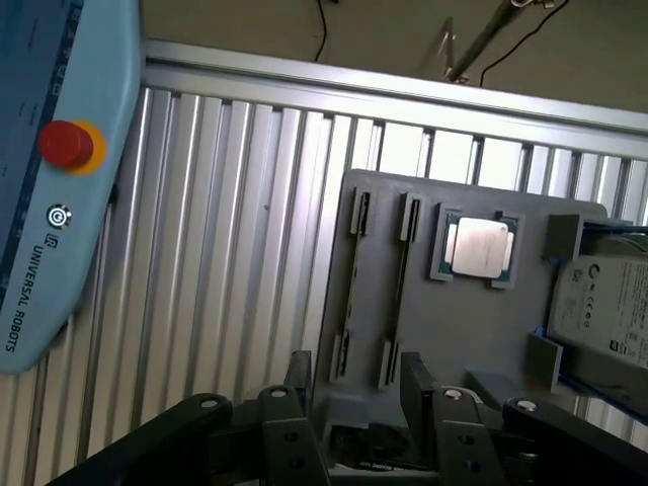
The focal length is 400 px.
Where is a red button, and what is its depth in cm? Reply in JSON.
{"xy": [66, 146], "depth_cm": 24.9}
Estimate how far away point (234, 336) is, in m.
0.318
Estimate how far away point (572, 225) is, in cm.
27.6
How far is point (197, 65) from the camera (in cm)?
30.8
